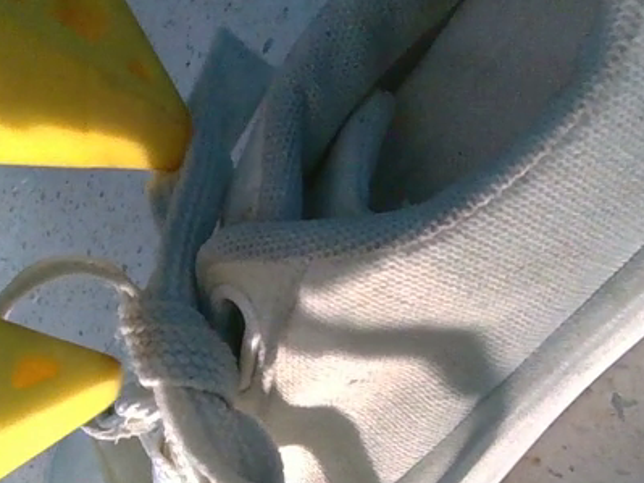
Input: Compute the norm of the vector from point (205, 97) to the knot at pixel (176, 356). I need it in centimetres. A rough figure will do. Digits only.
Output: 5
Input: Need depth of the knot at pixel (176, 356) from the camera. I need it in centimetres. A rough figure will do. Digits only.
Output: 10
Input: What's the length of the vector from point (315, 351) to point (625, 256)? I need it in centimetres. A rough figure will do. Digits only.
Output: 5
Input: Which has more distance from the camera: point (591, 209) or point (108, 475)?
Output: point (108, 475)
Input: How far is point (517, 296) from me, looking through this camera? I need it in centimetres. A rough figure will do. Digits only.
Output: 10
